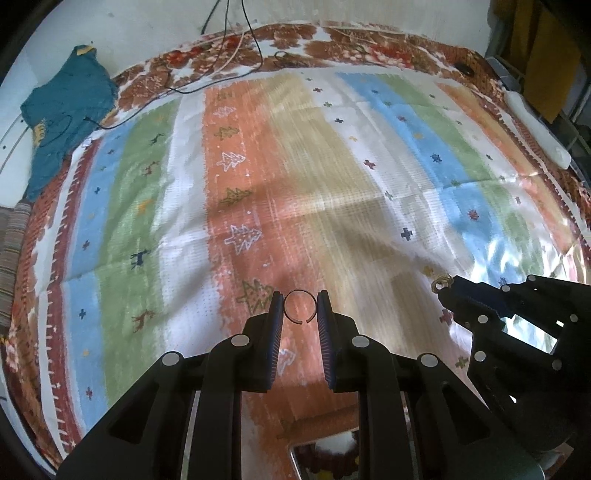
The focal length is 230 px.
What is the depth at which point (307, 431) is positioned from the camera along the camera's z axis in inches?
6.40

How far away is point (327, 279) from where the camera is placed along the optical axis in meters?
0.23

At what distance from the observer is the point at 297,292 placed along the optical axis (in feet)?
0.74

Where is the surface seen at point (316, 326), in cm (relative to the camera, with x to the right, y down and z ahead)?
(1.7, 8.1, 21.1)

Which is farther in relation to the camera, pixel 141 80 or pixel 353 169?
pixel 141 80

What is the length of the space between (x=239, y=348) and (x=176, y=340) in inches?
6.67

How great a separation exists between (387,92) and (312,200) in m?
0.37

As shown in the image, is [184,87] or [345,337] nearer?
[345,337]

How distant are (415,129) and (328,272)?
1.085ft

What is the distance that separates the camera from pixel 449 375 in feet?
0.17

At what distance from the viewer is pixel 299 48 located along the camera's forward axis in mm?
487

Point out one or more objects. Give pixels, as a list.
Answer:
- thin open-ended ring (299, 307)
- teal garment (66, 110)
- brown floral sheet (369, 41)

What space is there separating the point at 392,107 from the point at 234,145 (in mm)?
325

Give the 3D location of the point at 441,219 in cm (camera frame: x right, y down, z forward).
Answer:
(19.2, -3.3, 26.2)

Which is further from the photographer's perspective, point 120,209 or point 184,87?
point 184,87

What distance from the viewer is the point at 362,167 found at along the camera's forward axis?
0.29 meters

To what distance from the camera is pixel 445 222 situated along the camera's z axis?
260 mm

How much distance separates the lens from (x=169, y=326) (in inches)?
7.75
